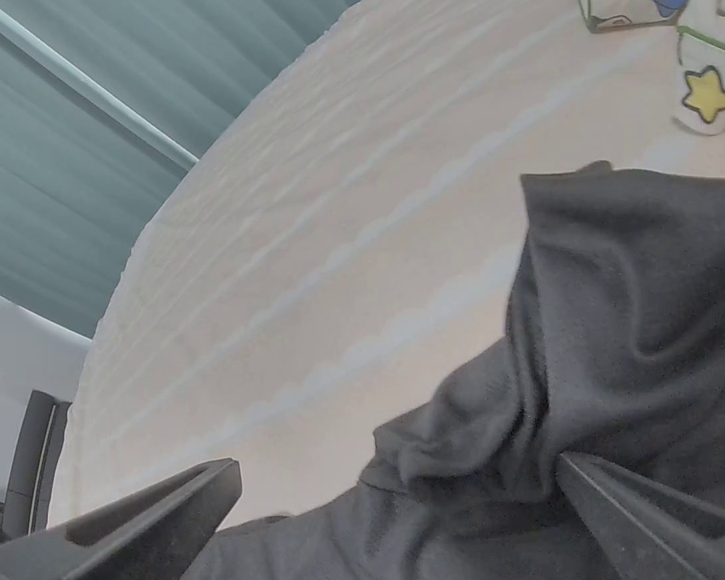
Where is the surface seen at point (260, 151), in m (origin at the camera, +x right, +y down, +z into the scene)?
(-0.158, -0.211, 0.501)

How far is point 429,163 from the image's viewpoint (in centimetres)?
20.9

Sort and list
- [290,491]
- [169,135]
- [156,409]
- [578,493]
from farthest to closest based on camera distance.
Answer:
[169,135] → [156,409] → [290,491] → [578,493]

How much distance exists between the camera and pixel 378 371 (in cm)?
16.0

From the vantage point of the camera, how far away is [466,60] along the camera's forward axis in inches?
9.69

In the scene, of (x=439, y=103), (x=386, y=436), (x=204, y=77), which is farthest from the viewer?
(x=204, y=77)

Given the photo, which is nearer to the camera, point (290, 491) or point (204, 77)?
point (290, 491)

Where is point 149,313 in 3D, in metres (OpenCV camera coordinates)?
(-0.347, 0.038, 0.515)

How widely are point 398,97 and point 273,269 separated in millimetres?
190

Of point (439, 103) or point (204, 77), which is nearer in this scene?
point (439, 103)

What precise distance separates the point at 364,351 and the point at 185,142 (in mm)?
1457

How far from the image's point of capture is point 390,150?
249 millimetres

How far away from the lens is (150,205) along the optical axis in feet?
4.701

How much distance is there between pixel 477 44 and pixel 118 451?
59.3 centimetres

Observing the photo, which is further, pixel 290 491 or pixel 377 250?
pixel 377 250

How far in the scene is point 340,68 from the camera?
0.472 metres

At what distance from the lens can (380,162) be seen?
0.250 meters

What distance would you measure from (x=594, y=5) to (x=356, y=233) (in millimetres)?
208

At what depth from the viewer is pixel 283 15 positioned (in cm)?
99.7

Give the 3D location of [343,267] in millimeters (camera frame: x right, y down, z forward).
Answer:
(-12, -14, 217)

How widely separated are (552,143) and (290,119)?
1.438 feet

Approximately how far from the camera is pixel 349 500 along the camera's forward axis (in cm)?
12.3

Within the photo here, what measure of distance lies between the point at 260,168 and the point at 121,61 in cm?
112.7
